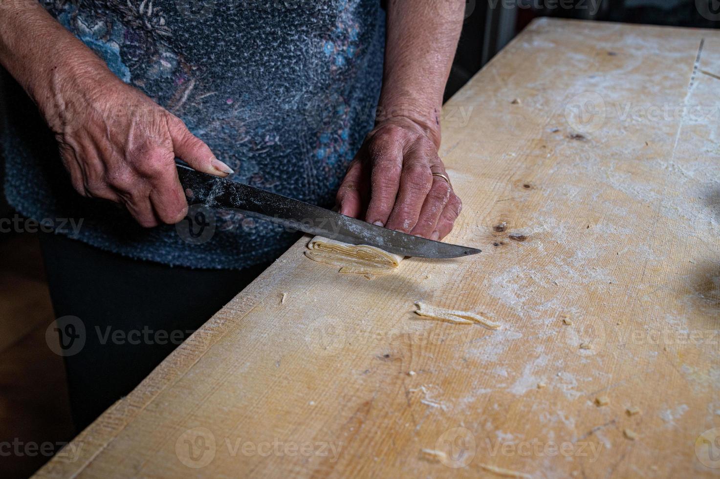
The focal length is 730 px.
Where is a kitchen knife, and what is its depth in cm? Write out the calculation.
Location: (307, 216)
Opposite edges: (181, 182), (479, 250)
Size in pixels = sqrt((479 - 181)**2 + (250 - 182)**2) = 306 px
Real size ~ 26.0 cm
Distance from the camera = focal length * real size / size in pixels = 730 * 26.0 / 306 = 62.0 cm
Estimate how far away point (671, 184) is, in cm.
70.6
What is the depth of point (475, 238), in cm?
64.3
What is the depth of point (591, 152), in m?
0.770
